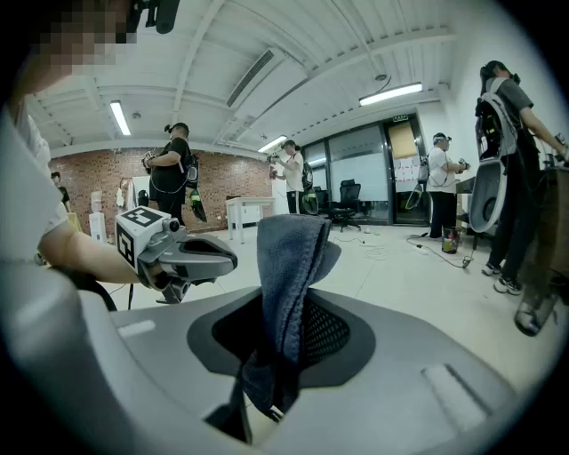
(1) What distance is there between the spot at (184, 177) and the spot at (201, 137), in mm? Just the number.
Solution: 2976
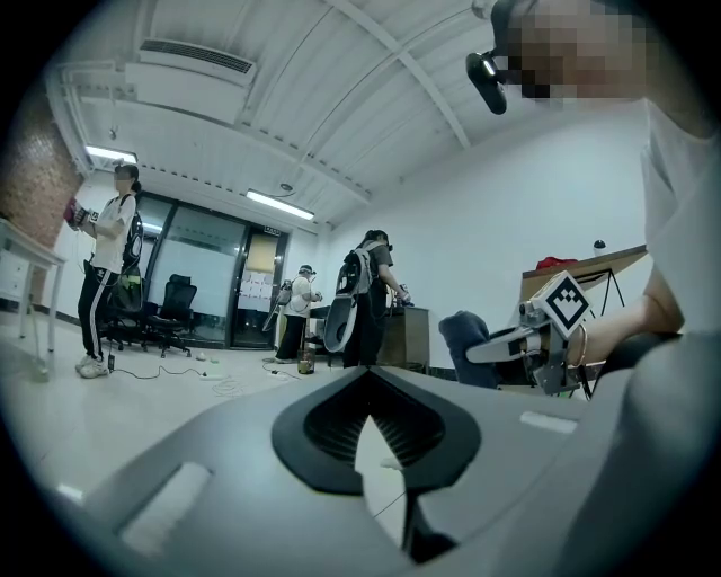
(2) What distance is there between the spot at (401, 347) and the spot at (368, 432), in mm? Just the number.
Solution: 836
